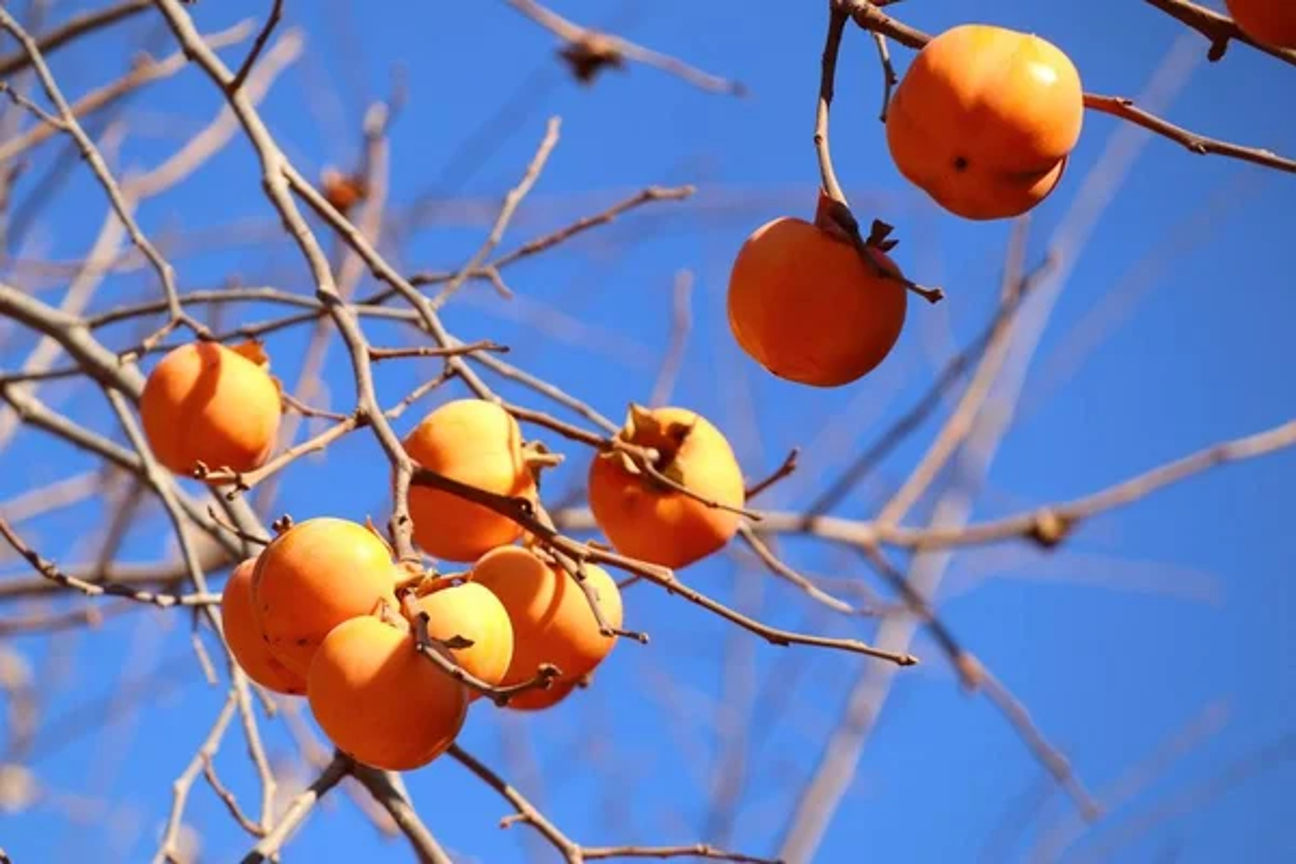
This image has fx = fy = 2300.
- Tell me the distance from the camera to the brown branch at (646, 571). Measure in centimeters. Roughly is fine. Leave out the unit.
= 89
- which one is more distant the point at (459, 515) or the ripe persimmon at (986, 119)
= point at (459, 515)
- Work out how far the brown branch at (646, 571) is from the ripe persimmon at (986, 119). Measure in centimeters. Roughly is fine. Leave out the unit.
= 21
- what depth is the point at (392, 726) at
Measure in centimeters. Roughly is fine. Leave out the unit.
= 84
